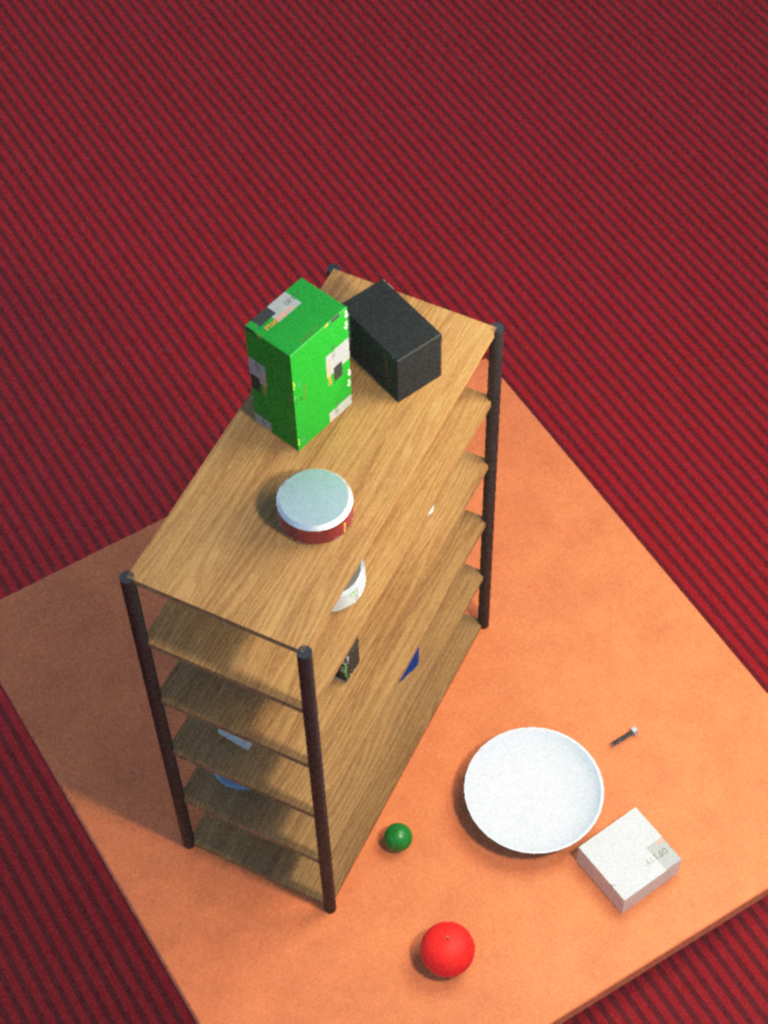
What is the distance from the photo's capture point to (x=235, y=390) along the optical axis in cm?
395.5

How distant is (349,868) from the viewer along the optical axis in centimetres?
264.5

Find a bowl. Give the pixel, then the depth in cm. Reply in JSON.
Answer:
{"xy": [534, 790], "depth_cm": 271.3}

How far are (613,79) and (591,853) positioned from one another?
236.5cm

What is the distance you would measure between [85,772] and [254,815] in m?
0.325

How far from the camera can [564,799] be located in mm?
2704

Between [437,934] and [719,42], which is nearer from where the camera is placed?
[437,934]

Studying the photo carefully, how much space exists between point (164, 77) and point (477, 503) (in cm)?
190.6

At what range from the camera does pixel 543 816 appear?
8.826 ft

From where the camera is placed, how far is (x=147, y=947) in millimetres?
3273

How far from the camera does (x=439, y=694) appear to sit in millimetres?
2797

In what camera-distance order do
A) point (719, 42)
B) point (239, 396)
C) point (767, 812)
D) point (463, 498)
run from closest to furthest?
point (463, 498)
point (767, 812)
point (239, 396)
point (719, 42)

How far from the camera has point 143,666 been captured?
2.265m

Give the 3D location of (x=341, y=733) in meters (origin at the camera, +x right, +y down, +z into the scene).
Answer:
(-0.054, 0.282, 2.461)

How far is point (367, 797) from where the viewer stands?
2.706 m

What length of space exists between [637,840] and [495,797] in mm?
211

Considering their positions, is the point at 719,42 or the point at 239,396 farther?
the point at 719,42

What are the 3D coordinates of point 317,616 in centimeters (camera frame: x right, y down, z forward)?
(-7.2, 11.3, 208.8)
